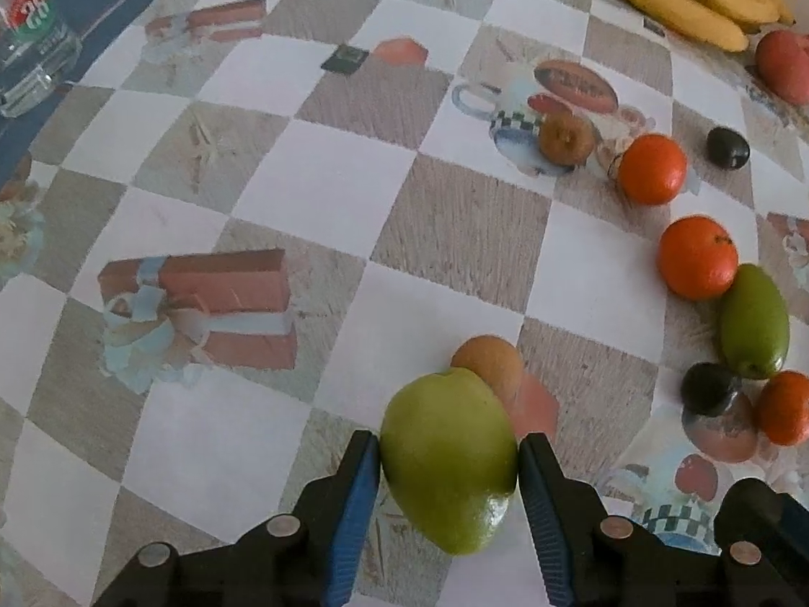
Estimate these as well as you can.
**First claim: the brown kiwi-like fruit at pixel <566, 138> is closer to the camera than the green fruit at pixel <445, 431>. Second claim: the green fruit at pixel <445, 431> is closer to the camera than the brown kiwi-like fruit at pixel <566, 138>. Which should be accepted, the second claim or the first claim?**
the second claim

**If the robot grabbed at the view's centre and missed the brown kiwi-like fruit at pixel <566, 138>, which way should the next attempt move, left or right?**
right

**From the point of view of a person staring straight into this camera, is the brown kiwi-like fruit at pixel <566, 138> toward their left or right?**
left

